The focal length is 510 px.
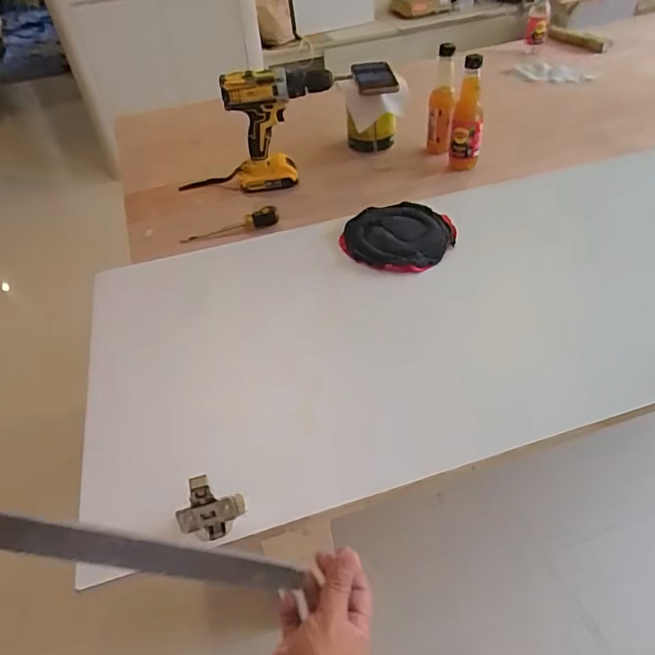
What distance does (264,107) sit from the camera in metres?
0.890

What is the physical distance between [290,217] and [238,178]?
0.159 m

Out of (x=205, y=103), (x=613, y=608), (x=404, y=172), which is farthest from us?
(x=205, y=103)

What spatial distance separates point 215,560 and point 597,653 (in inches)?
42.40

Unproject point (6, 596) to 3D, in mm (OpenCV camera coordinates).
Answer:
(-629, 527, 993)

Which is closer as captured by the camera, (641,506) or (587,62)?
(641,506)

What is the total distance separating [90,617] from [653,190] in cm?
132.9

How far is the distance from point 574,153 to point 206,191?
76.0 cm

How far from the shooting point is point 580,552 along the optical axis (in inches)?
45.82

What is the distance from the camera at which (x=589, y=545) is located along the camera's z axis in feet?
3.814

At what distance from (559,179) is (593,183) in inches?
2.18

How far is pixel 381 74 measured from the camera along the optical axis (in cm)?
97.3

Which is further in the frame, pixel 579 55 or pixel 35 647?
pixel 579 55

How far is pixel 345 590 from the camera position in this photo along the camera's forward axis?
419 millimetres

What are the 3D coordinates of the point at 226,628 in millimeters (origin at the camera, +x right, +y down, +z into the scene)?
(-217, 647, 1089)

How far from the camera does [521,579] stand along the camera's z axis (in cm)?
119.5

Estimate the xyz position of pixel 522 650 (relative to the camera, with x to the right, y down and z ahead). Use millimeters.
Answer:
(435, 722, 1133)

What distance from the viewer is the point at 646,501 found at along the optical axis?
1172 millimetres

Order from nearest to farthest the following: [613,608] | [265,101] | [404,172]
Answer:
1. [265,101]
2. [404,172]
3. [613,608]

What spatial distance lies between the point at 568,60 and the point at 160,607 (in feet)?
5.544

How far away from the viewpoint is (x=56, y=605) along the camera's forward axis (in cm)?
101.9

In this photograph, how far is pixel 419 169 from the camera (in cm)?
99.7

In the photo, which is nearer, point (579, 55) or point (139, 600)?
point (139, 600)
